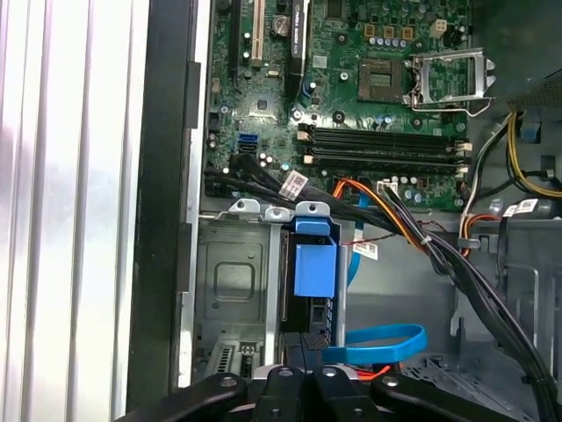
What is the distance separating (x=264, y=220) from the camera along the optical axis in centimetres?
17.4

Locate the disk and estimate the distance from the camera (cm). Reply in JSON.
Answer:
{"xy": [313, 272], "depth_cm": 17.6}

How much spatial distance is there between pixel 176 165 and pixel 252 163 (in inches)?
4.31

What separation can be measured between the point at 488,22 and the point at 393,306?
28.0 centimetres

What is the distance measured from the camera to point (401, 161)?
29.1 centimetres

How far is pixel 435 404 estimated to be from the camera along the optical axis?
0.318 feet

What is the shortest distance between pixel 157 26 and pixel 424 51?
26.9 centimetres

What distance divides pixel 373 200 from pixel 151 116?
18.2 cm

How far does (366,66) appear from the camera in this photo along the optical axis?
0.324 meters

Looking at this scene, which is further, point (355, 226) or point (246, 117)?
point (246, 117)

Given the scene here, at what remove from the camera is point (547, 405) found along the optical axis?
0.201 metres

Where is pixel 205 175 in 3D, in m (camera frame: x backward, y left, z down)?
(-0.303, 0.065, -0.036)

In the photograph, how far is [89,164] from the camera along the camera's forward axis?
32.5cm

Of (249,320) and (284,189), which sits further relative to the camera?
(249,320)

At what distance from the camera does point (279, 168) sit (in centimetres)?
31.5

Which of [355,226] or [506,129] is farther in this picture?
[506,129]

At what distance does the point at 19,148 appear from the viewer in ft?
1.056

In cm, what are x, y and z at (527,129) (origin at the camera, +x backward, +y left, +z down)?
(-34.4, -24.8, -8.7)
